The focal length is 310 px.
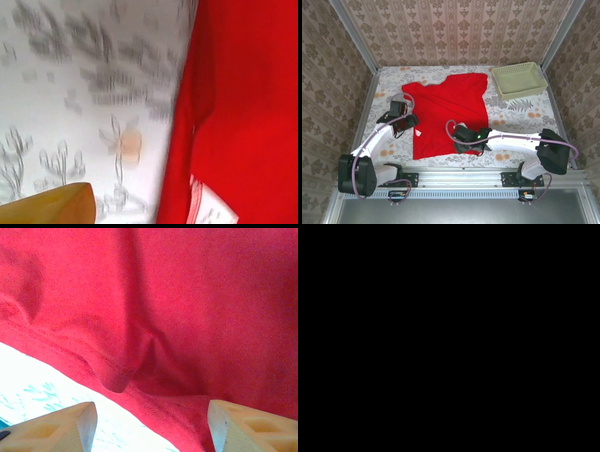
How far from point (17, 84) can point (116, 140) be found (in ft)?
0.175

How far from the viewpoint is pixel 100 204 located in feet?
0.536

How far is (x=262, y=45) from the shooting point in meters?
0.161

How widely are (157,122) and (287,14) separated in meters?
0.094

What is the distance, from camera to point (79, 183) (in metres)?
0.093

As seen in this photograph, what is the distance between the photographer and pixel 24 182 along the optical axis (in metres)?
0.158

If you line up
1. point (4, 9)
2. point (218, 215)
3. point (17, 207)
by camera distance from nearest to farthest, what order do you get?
1. point (17, 207)
2. point (4, 9)
3. point (218, 215)

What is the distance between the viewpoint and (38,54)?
15.2cm

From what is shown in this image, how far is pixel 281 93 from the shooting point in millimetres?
165

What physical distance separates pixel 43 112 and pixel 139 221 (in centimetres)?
7.3

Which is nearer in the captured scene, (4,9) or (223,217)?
(4,9)

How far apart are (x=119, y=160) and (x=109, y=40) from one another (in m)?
0.060

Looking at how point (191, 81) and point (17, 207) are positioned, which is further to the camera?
point (191, 81)

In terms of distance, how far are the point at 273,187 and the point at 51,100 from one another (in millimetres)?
126

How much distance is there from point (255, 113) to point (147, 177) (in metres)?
0.067

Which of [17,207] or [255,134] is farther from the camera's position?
[255,134]

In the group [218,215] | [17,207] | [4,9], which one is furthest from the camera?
[218,215]

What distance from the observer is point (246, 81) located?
162 mm

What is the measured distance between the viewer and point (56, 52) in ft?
0.500

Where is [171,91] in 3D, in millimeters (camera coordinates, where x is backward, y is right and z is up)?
(-160, 12, 11)

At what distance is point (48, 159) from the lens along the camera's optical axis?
0.519ft

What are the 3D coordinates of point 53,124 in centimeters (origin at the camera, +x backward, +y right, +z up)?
(-15.6, -4.5, -0.6)

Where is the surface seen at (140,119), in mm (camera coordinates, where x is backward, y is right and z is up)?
(-160, -4, -3)
